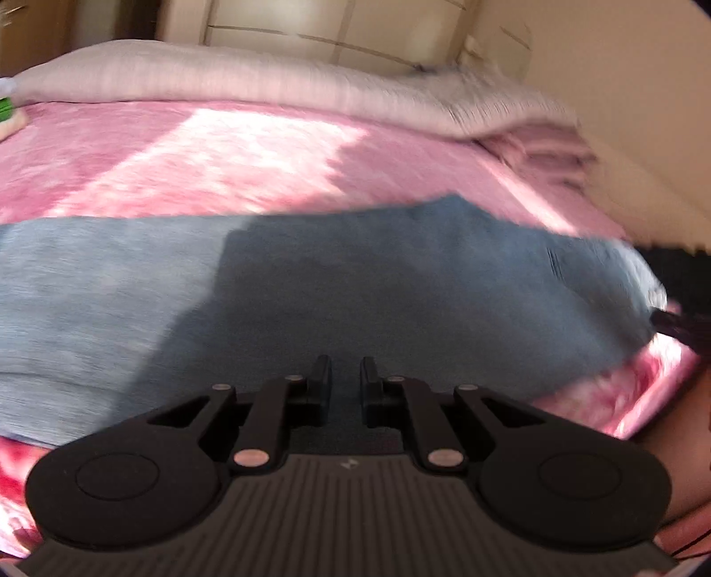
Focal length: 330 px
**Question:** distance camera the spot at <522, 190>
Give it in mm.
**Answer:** 726 mm.

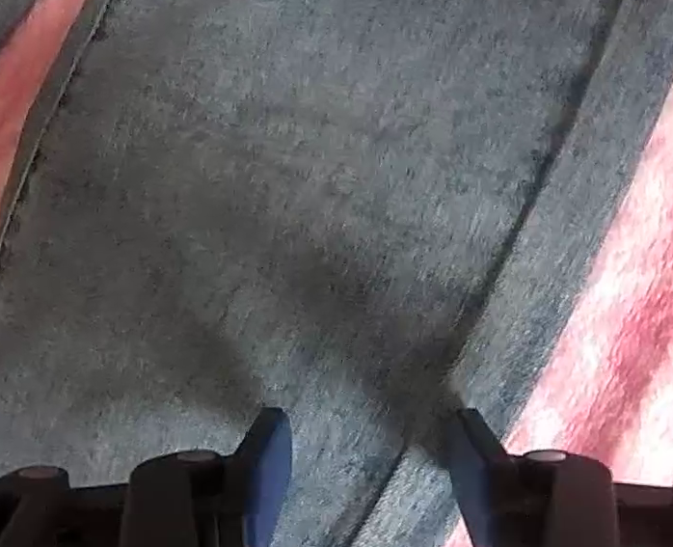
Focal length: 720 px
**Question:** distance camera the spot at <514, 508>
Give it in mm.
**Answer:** 100 mm.

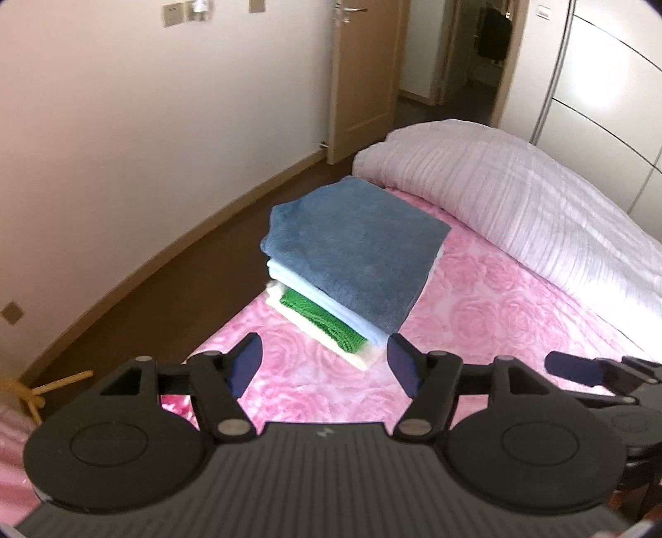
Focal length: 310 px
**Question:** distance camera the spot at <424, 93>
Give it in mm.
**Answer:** 2702 mm.

